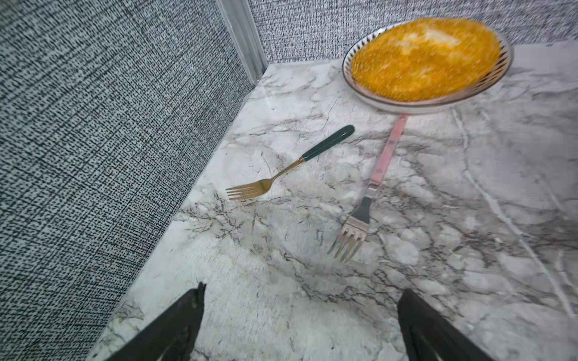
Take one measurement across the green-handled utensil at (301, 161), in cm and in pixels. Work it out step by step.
Real size ≈ 17.6 cm
Edge pixels: (231, 199), (347, 137)
Apparent size = √((347 − 231)² + (199 − 137)²) = 132 px
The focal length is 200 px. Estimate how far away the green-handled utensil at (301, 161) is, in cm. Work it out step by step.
Depth = focal length × real size ÷ apparent size = 200 × 17.6 ÷ 132 = 26.7 cm
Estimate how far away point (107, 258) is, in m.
0.268
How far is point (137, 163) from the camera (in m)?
0.293
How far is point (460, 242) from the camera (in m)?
0.183
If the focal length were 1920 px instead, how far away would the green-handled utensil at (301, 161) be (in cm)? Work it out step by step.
Depth = focal length × real size ÷ apparent size = 1920 × 17.6 ÷ 132 = 256.0 cm
